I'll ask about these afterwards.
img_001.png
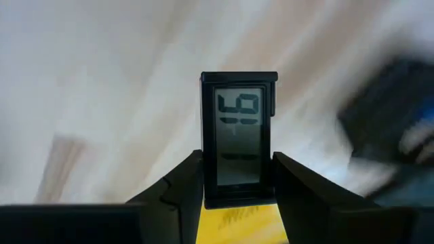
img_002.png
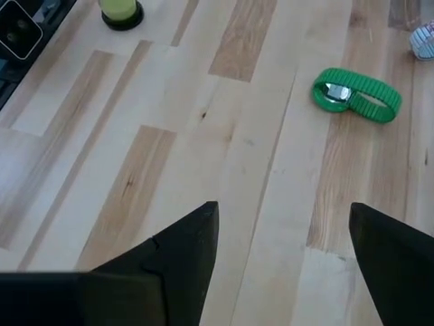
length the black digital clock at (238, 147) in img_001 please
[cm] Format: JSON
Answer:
{"answer_cm": 5.9}
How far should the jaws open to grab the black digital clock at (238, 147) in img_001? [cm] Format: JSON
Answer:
{"answer_cm": 3.0}
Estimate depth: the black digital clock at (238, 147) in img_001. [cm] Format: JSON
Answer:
{"answer_cm": 9.9}
